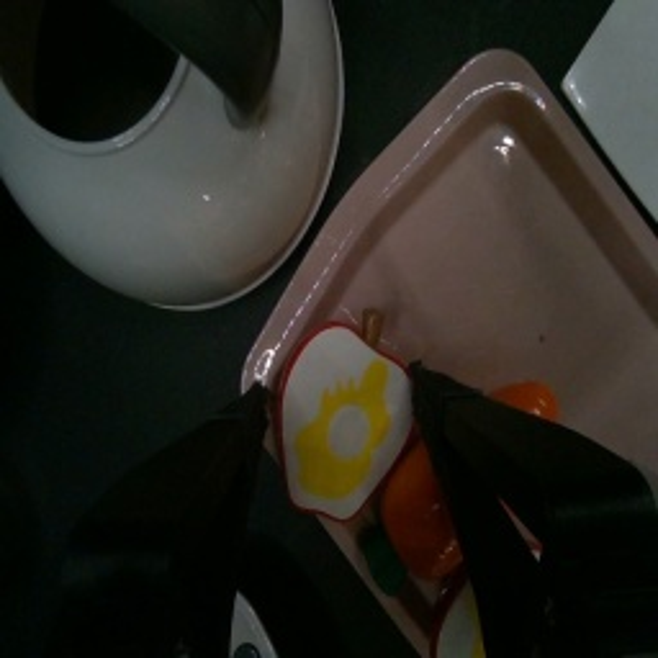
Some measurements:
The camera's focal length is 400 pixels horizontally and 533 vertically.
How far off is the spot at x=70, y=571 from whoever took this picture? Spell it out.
sixty-nine millimetres
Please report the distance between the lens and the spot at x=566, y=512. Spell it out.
seventy-one millimetres
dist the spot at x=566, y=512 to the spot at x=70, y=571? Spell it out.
eighty-seven millimetres
